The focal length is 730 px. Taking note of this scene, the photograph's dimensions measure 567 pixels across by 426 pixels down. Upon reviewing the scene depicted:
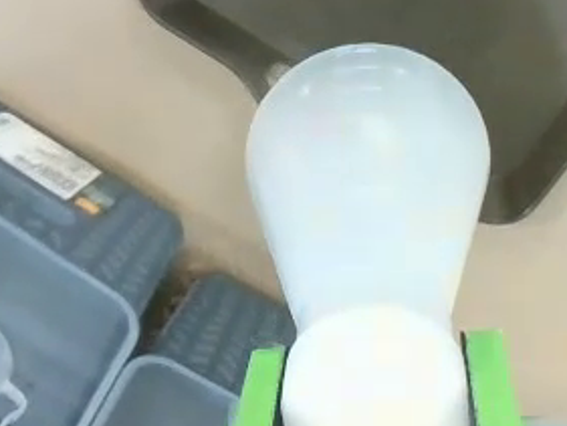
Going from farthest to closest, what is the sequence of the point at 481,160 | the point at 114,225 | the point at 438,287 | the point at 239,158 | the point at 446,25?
the point at 239,158, the point at 114,225, the point at 446,25, the point at 481,160, the point at 438,287

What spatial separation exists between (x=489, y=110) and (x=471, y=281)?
0.126 metres

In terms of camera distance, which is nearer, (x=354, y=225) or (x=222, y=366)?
(x=354, y=225)

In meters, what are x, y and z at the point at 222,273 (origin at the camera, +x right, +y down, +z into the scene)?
(-0.044, 0.044, 0.527)

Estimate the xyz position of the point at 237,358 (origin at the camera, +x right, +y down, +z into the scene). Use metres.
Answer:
(-0.029, 0.090, 0.450)

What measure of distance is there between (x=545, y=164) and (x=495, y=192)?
3.9 centimetres

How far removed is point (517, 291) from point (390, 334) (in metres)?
0.393

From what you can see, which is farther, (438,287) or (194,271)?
(194,271)

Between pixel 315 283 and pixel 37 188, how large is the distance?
12.83 inches

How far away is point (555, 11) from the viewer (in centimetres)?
41.1

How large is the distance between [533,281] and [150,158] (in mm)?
280

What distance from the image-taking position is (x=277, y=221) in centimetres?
19.5

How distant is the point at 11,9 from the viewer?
0.475m

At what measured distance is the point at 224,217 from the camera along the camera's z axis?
0.511m

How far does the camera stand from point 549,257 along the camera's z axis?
0.481 m

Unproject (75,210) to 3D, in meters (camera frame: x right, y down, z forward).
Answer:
(-0.130, -0.001, 0.447)

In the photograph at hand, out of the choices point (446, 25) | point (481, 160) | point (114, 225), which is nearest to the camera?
point (481, 160)

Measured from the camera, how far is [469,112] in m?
0.228

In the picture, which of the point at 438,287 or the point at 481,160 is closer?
the point at 438,287

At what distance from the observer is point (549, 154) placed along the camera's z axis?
1.428 feet

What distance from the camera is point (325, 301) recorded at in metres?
0.149

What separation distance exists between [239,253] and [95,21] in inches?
7.46

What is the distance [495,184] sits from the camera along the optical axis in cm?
46.1
